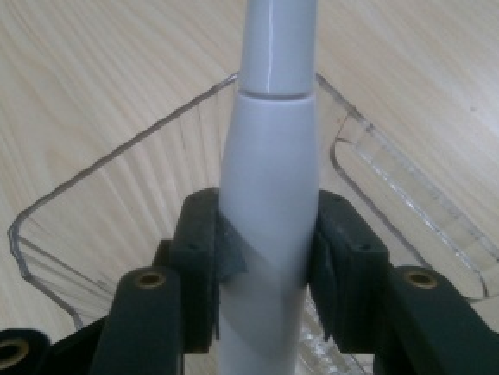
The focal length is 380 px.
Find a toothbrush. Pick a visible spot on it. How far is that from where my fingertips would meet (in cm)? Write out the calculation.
Where the fingertips would meet: at (257, 215), depth ≈ 11.2 cm
Toothbrush: at (270, 175), depth ≈ 8.0 cm
Forward = object depth − fingertip depth = 8.0 − 11.2 = -3.2 cm
Right of the fingertips ≈ 0.0 cm
Down from the fingertips ≈ -1.0 cm
Distance = √(forward² + right² + down²) = √((-3.2)² + 0.0² + (-1.0)²) = 3.4 cm
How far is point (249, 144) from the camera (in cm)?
8.0
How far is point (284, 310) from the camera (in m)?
0.091
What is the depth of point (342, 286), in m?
0.075
